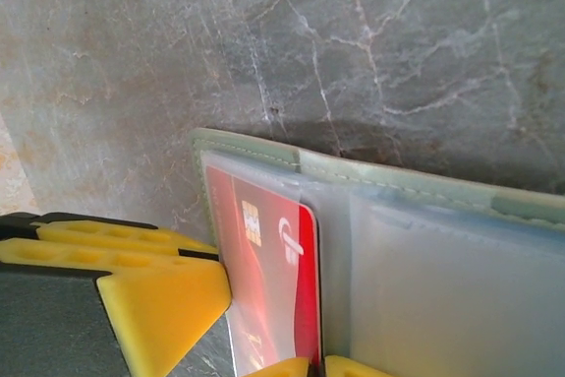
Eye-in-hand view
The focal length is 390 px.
1. What planar move lines the claw up with the red card at [277, 281], no forward motion?
Left: 1.1 cm and up: 1.4 cm
2. How far past the fingertips, in the pointing direction, is the red card at [277, 281]?
1.9 cm
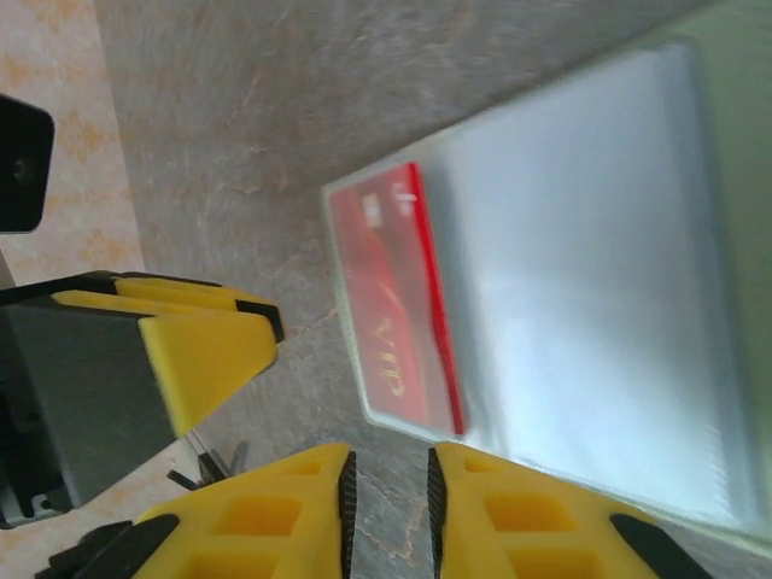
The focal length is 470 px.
3. What planar move lines the claw up with the card holder at [579, 278], no forward motion?
(1) left: 4.7 cm and up: 2.3 cm
(2) right: 4.7 cm and up: 2.3 cm
(3) left: 4.7 cm and down: 2.3 cm
(4) right: 4.7 cm and down: 2.3 cm
2
4. How far past the fingertips, in the pointing direction, is the card holder at [579, 278]?
(1) 2.0 cm
(2) 13.7 cm
(3) 3.8 cm
(4) 7.2 cm
3
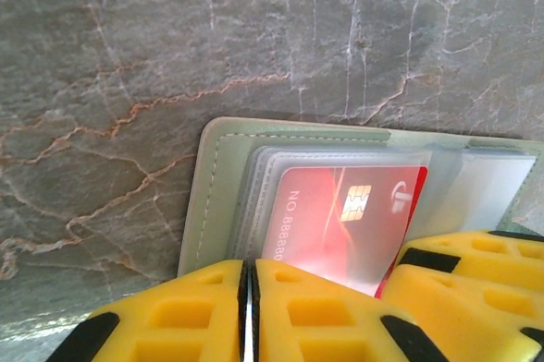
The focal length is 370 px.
5. What planar move lines the claw up with the card holder at [216, 187], no forward motion?
(1) left: 0.8 cm and down: 2.6 cm
(2) left: 0.8 cm and up: 2.6 cm
2
6. How far past the fingertips, in the pointing direction, is the red card at [323, 213]?
0.9 cm
